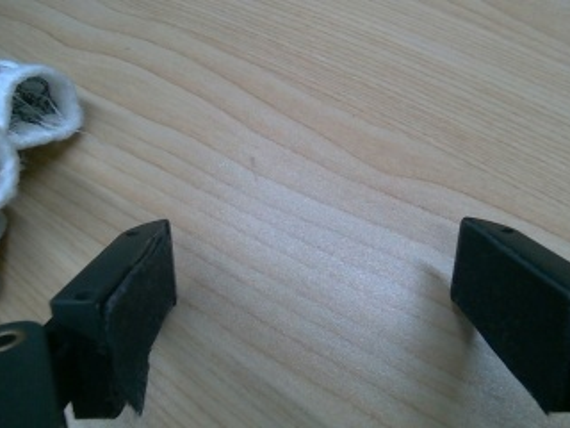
**Along the camera's optical axis, how much farther is the point at (531,41) than the point at (301,248), in cm? Round it.**
About 4cm.

**Along the camera's optical axis, how much farther is the point at (567,230) than the point at (145,311), in cm? Round it.**
About 4cm.

**Looking at this photo, what's the depth of the point at (435,259), in cm? Round it.**
About 12cm.

**Which of the point at (200,384) and the point at (529,191) is the camera farther from?**
The point at (529,191).

**Could you tell me how far apart the point at (531,41) and the point at (145,311) really are, in cm? Round it.**
About 17cm.

**Any idea how far the point at (200,384) is from the point at (529,191), in cm? Round it.**
About 12cm.

